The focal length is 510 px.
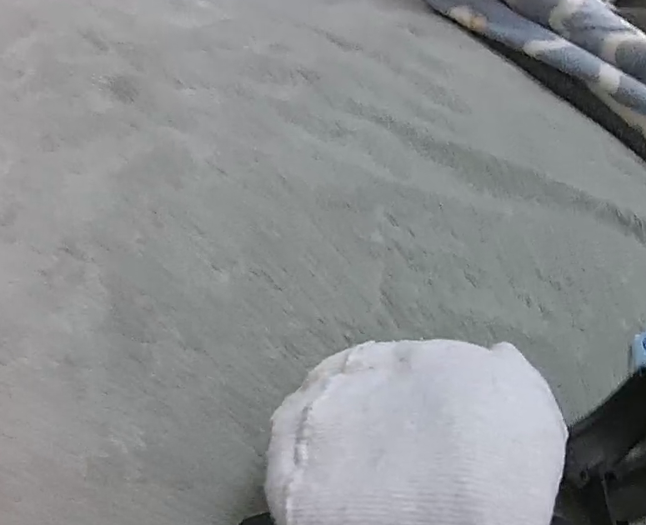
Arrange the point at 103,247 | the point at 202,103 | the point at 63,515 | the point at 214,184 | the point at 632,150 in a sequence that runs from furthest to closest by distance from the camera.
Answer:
the point at 632,150, the point at 202,103, the point at 214,184, the point at 103,247, the point at 63,515

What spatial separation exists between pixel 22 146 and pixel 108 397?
0.556 ft

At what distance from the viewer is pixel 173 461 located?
0.13 meters

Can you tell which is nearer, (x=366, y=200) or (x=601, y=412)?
(x=601, y=412)

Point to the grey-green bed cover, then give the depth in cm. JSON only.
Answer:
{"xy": [249, 168], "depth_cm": 23.3}

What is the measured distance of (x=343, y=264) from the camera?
0.19 meters

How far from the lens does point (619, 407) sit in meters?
0.14

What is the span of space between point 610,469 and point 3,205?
26.2 cm

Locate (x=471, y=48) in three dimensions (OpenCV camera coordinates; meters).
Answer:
(0.140, -0.223, 0.475)

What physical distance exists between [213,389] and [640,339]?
0.16m

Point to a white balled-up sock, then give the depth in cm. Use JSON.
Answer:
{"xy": [416, 460], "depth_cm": 8.1}

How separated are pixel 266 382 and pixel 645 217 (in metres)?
0.24

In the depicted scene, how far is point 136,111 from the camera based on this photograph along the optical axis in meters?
0.26

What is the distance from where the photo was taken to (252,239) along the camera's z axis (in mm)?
197

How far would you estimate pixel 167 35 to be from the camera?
36.1 centimetres

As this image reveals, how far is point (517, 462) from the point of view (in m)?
0.08

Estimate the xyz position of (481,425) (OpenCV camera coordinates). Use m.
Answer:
(0.028, 0.029, 0.085)

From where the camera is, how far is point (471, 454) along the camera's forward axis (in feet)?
0.26

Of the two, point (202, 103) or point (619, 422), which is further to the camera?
point (202, 103)
